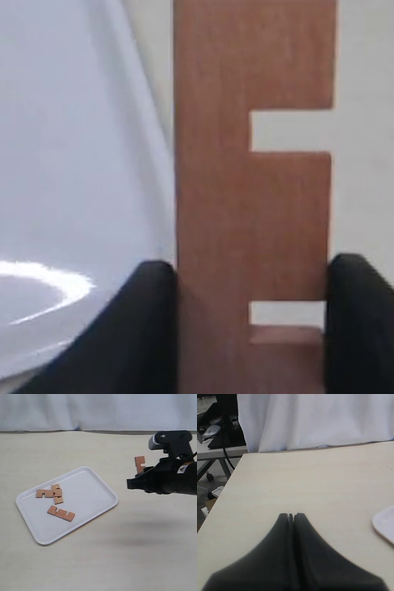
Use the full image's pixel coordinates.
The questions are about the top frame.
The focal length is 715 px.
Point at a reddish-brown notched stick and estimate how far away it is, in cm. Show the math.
Position in the image: (247, 144)
Edge pixels: (176, 214), (330, 214)
Span in pixels = 330 - 176 = 154 px
True span ≈ 2.5 cm
Depth = focal length × true span / span in pixels = 715 × 2.5 / 154 = 11.6 cm
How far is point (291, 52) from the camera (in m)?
0.112
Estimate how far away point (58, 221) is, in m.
0.285
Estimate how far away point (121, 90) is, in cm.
30.5
